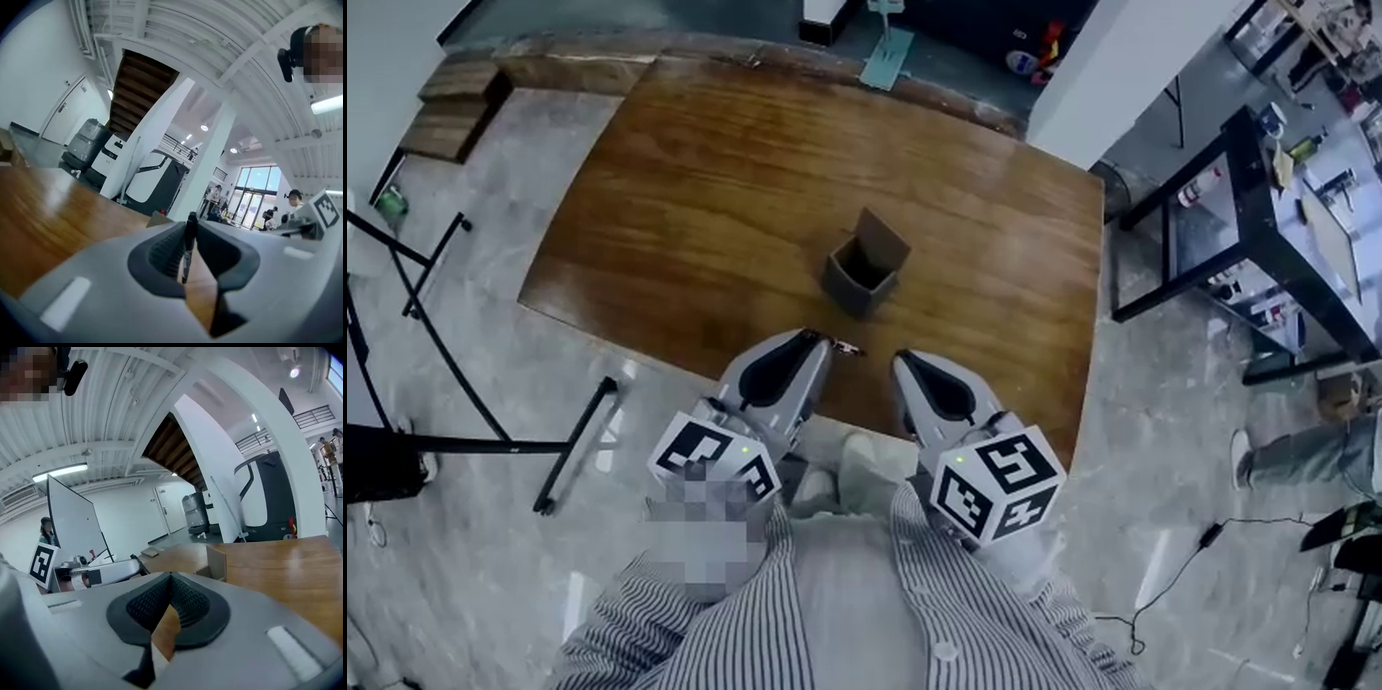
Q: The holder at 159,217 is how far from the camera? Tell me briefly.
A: Close to 0.27 m.
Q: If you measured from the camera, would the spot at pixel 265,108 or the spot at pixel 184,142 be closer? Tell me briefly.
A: the spot at pixel 265,108
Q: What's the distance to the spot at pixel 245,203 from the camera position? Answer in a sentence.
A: The spot at pixel 245,203 sits about 5.29 m away.
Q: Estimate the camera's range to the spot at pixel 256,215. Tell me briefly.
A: Looks like 4.35 m.
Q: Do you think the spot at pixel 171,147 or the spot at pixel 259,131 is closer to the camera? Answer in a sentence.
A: It's the spot at pixel 259,131.
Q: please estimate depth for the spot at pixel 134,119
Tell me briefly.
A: 2.42 m or so.
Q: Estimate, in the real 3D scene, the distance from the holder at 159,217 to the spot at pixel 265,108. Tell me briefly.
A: approx 2.26 m
